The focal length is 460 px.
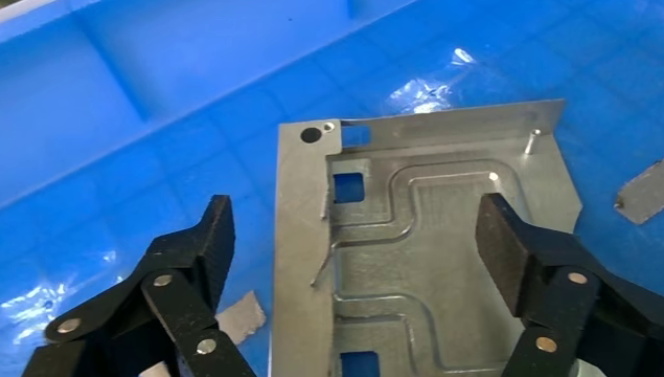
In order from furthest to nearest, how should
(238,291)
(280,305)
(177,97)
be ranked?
(177,97), (238,291), (280,305)

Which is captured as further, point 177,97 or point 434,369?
point 177,97

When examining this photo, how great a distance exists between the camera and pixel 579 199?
0.193m

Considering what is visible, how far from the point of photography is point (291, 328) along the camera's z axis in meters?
0.142

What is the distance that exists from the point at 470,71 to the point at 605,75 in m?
0.067

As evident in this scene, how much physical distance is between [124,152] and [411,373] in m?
0.184

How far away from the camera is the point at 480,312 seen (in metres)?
0.170

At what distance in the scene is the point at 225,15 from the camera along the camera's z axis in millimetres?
226

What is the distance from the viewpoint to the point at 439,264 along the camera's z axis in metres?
0.183

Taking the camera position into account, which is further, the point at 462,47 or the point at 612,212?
the point at 462,47

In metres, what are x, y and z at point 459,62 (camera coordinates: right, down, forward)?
(0.070, -0.069, 0.250)

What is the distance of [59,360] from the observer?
0.087 meters

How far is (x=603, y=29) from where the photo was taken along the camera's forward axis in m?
0.250

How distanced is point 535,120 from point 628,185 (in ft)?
0.154

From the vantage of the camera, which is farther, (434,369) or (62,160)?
(62,160)

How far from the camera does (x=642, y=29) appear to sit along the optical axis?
0.806ft

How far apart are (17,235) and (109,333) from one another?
163 mm

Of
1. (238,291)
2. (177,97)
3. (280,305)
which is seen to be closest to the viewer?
(280,305)

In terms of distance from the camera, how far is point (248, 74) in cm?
25.8

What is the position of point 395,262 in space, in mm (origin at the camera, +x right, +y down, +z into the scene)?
(26, 30, 185)

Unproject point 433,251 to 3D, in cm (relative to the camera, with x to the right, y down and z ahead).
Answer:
(4.1, 2.6, 18.6)

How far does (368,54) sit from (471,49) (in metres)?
0.057

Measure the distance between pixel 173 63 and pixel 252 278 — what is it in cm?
11.8
